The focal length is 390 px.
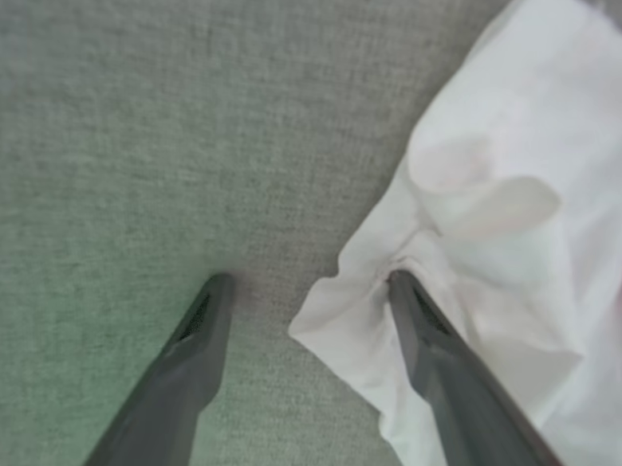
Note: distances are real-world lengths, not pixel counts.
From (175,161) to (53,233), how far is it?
0.098ft

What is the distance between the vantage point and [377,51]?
7.6cm

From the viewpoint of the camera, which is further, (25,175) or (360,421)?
(360,421)

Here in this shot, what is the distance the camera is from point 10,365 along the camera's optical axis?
0.09 m

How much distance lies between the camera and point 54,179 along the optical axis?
0.08 metres

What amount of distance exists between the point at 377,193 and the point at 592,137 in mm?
48

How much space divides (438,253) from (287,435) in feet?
0.23

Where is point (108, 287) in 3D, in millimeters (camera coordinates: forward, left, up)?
(87, 45, -12)

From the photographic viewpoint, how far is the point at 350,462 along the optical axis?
0.12m

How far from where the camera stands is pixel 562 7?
0.07 m

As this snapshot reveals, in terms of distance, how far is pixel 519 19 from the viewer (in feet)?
0.24

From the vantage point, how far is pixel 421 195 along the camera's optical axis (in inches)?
3.30

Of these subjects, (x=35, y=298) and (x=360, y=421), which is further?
(x=360, y=421)

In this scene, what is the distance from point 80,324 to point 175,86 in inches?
2.28

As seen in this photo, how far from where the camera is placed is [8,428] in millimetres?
97

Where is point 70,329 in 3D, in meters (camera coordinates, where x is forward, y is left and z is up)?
(0.090, 0.055, -0.022)

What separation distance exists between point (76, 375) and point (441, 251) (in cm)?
9.2

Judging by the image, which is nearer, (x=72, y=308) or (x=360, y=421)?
(x=72, y=308)

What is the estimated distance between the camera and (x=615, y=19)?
0.08 meters

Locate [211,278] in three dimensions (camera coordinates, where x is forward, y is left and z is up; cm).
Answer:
(8.9, 2.2, -1.0)

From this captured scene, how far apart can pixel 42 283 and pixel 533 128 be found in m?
0.11
